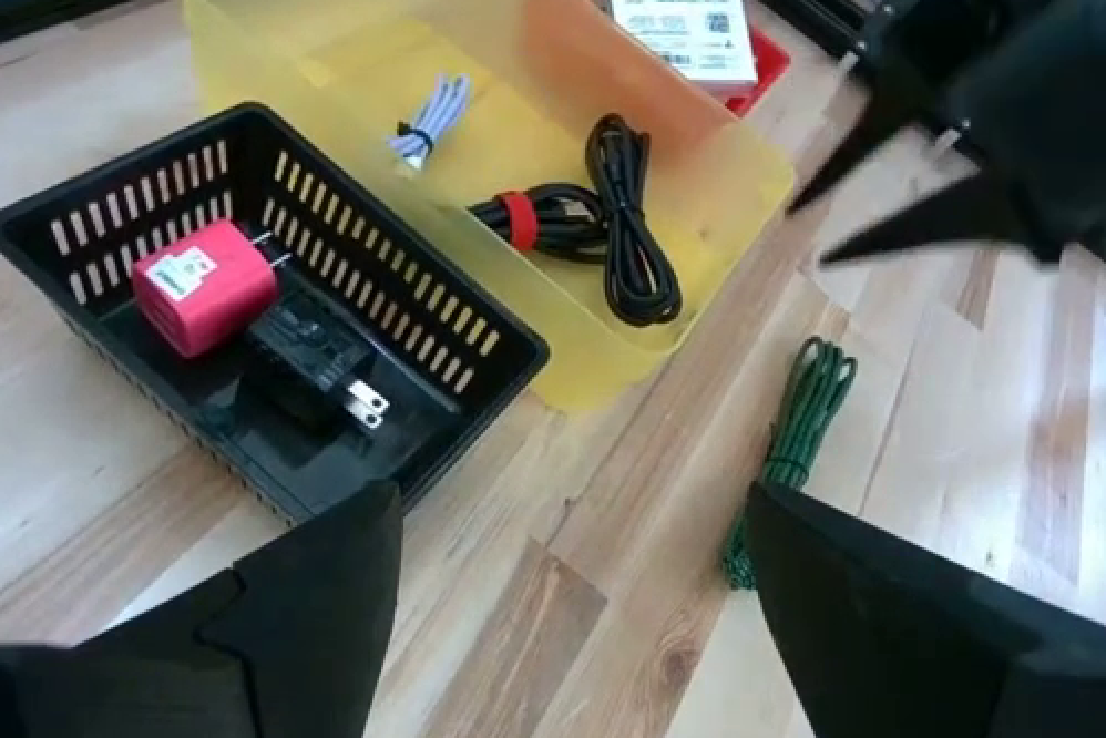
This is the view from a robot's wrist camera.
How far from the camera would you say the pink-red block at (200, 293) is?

About 25.3 cm.

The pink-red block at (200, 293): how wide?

4.7 cm

